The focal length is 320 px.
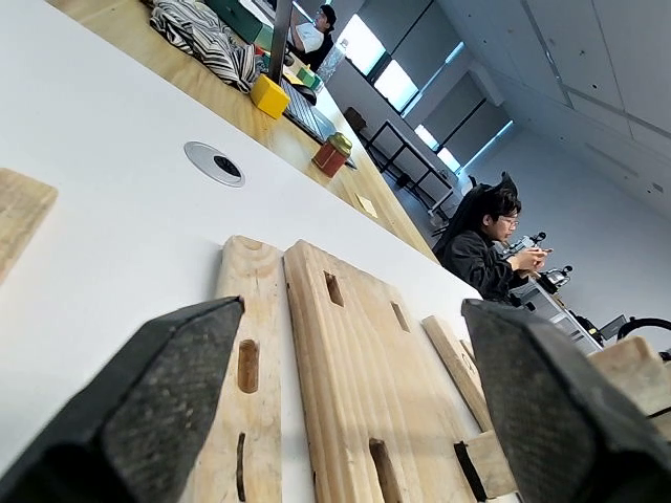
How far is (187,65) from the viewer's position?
18.15 inches

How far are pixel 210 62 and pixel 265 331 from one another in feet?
1.774

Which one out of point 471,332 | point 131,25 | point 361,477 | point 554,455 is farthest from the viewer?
point 131,25

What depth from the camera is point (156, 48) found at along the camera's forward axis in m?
0.429

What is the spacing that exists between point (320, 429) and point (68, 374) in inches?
4.31

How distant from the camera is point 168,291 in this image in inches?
6.63

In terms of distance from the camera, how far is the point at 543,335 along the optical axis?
64mm

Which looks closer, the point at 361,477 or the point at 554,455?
the point at 554,455

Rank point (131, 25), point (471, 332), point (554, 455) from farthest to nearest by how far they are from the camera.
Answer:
point (131, 25) > point (471, 332) > point (554, 455)

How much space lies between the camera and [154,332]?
0.210 feet

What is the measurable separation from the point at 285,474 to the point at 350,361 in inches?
2.75

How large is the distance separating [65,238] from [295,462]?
5.96 inches

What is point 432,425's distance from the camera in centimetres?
21.2

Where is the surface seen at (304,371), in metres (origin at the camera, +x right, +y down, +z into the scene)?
(-0.024, 0.056, 0.186)

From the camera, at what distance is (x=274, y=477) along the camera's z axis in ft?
0.410

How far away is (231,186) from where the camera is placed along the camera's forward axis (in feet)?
0.930

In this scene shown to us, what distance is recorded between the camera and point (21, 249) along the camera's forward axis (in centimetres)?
12.7

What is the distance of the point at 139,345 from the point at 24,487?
0.025 m

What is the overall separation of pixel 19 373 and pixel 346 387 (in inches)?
5.36

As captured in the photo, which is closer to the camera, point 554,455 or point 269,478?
point 554,455

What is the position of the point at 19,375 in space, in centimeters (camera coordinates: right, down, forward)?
(-11.2, 3.4, 10.7)

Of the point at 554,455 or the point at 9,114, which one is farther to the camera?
the point at 9,114

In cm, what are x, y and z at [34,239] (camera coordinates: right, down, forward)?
(-13.6, -1.6, 13.8)
